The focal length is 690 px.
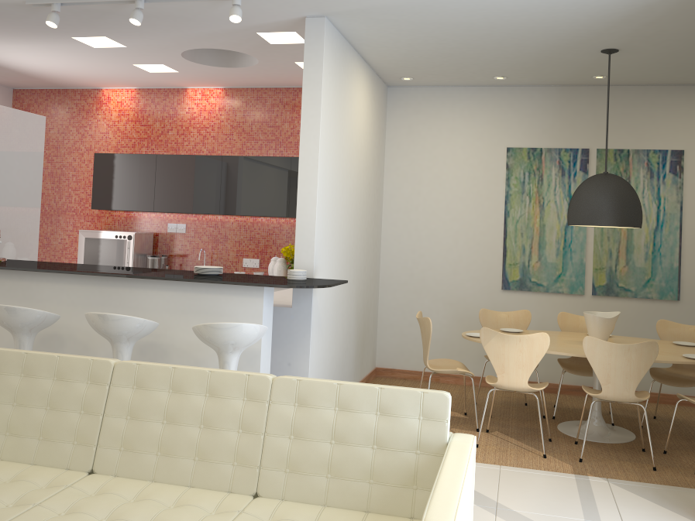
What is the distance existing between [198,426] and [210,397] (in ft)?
0.44

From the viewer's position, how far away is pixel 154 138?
26.9 feet

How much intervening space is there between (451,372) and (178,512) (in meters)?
3.26

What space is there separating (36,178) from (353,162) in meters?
2.93

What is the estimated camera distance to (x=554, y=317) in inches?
280

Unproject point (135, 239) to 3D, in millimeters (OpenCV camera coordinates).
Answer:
(-2394, -241, 7785)

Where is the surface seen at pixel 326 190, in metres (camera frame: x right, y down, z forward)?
(-0.16, -0.55, 5.35)

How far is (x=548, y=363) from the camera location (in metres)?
7.15

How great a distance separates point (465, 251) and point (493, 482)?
321 cm

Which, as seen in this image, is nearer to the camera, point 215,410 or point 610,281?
point 215,410

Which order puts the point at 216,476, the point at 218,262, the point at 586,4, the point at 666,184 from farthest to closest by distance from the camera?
the point at 218,262 > the point at 666,184 > the point at 586,4 > the point at 216,476

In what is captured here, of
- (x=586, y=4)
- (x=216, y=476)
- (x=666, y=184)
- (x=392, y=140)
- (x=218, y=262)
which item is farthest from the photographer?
(x=218, y=262)

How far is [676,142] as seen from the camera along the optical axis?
676 cm

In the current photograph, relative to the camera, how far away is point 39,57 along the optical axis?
6891 millimetres

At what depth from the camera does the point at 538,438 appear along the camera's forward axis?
5.55m

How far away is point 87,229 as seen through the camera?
844cm

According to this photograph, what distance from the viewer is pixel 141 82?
25.9ft

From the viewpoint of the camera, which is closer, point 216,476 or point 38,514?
point 38,514

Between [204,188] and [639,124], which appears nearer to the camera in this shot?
[639,124]

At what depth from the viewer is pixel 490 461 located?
4.96 meters

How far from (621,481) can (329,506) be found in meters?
2.61

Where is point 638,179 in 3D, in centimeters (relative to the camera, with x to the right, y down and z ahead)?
(295, -82, 684)

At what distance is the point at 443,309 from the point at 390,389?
4.53 meters
